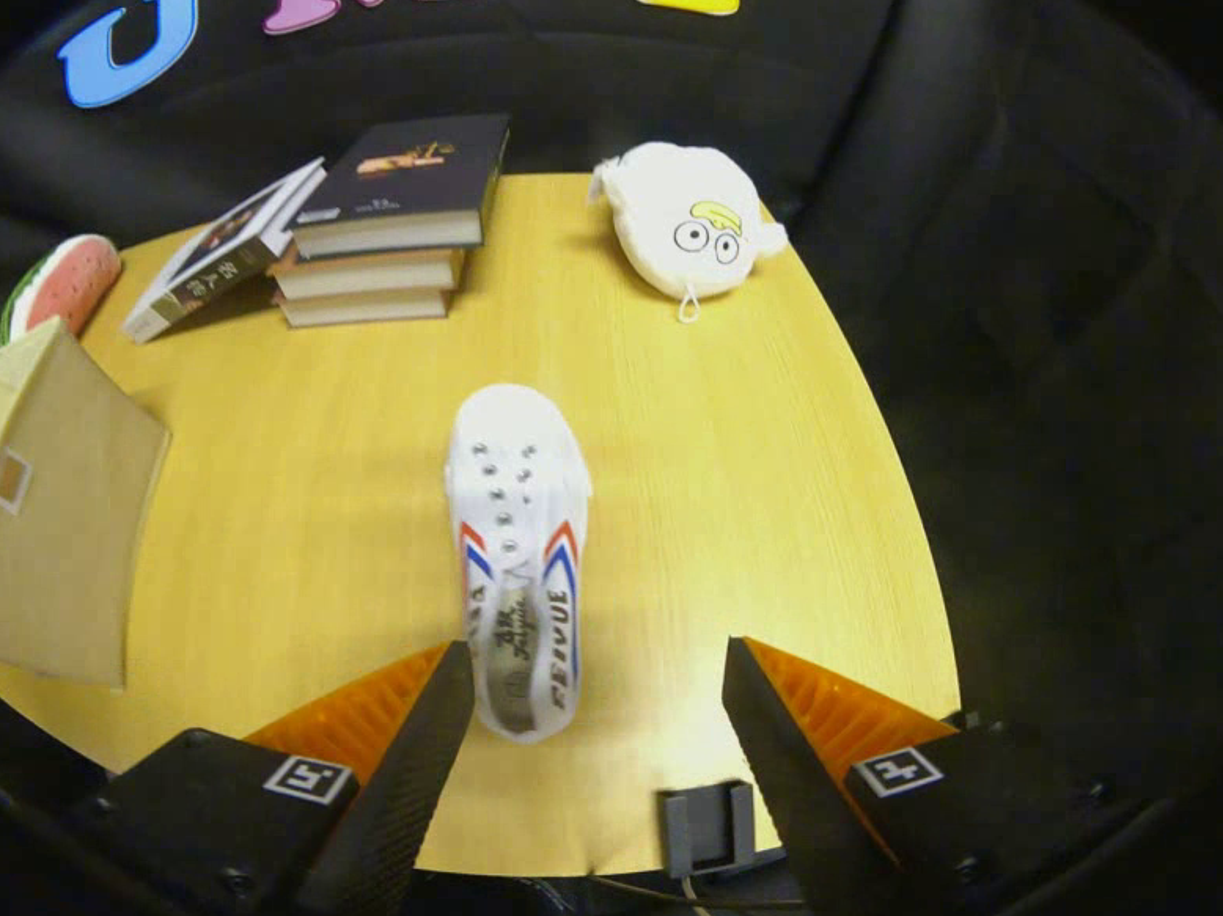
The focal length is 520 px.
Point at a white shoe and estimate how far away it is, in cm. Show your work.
Pixel: (514, 475)
Endpoints: (465, 569), (578, 554)
Apparent size = √((578 - 465)² + (569 - 554)²) = 114 px
Physical size ≈ 6.4 cm
Distance from the camera = focal length · physical size / apparent size = 520 · 6.4 / 114 = 29.2 cm
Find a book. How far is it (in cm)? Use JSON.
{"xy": [403, 200], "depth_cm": 34.3}
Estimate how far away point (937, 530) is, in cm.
73.6
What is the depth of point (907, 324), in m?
0.73
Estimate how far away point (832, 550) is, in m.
0.34
